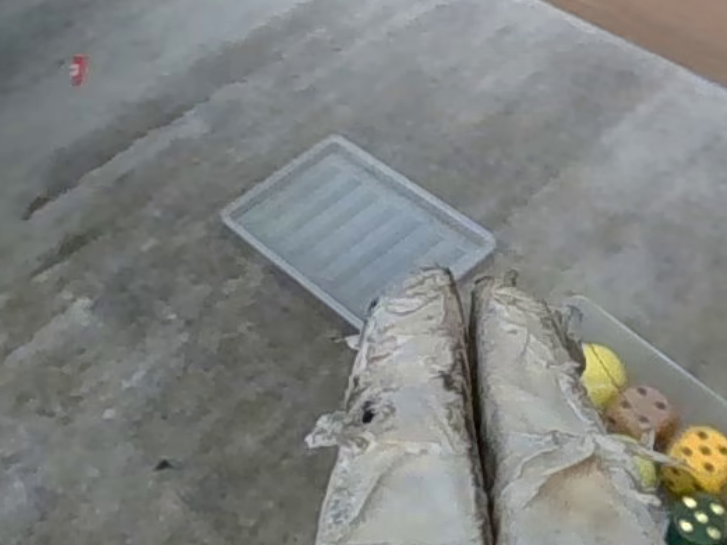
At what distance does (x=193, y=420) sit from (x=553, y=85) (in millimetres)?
621

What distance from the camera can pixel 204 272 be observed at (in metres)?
1.005

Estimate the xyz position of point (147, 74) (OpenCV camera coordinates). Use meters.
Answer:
(-0.296, -0.267, 1.260)

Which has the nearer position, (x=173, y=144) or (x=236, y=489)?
(x=236, y=489)

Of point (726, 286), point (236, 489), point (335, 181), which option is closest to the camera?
point (236, 489)

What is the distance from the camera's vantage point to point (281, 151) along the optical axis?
112.6 centimetres

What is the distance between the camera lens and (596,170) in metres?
1.045

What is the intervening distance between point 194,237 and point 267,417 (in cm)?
26.9

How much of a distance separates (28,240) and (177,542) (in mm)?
453

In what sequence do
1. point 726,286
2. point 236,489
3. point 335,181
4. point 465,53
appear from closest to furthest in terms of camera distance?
point 236,489 → point 726,286 → point 335,181 → point 465,53

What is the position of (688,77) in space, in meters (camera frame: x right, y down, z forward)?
(0.406, -0.242, 1.135)

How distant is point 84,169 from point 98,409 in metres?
0.368

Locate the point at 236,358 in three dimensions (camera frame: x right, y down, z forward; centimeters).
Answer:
(-13.2, 9.1, 92.4)

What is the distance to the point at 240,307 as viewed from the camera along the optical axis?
965mm

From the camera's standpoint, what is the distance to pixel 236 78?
1.230 metres

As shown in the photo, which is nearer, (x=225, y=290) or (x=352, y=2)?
(x=225, y=290)

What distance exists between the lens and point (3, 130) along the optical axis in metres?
1.215

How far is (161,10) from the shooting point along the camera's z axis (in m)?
1.361

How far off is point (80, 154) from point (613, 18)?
0.729 metres

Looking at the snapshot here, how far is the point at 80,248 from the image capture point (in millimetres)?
1053

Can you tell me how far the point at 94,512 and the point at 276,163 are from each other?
0.479 meters

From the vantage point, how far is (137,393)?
908 millimetres
